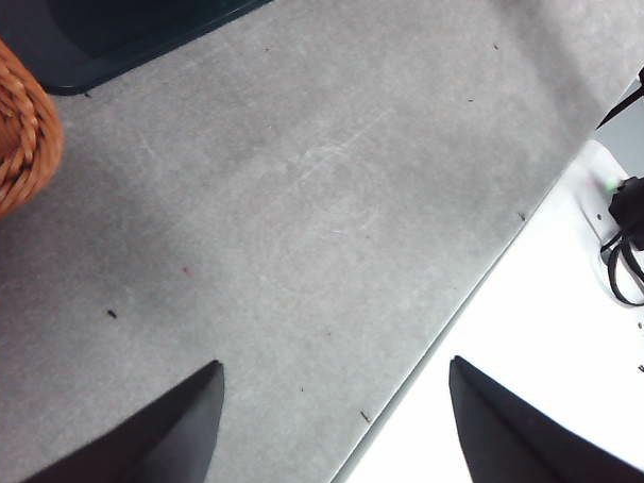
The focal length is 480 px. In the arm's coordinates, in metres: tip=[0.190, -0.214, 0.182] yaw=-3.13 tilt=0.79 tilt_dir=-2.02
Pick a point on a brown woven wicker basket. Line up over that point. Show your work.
Brown woven wicker basket: at (27, 135)
Where the gripper would land: (218, 399)
Error right in the image: about -0.097 m
Error up in the image: about 0.097 m
Image right, in the arm's axes = (cos(yaw), sin(yaw)) = (cos(-3.13), sin(-3.13)) = (-1.000, -0.012)
Image up, in the arm's axes = (-sin(yaw), cos(yaw)) = (0.012, -1.000)
Move = error right * image right + error up * image up = -0.097 * (-1.000, -0.012) + 0.097 * (0.012, -1.000) = (0.098, -0.096) m
Target = tip + move = (0.190, -0.214) + (0.098, -0.096) = (0.288, -0.310) m
Length of the move = sqrt(0.098^2 + (-0.096)^2) = 0.137 m
Lined up already (within 0.02 m)? 0.137 >= 0.02, so no
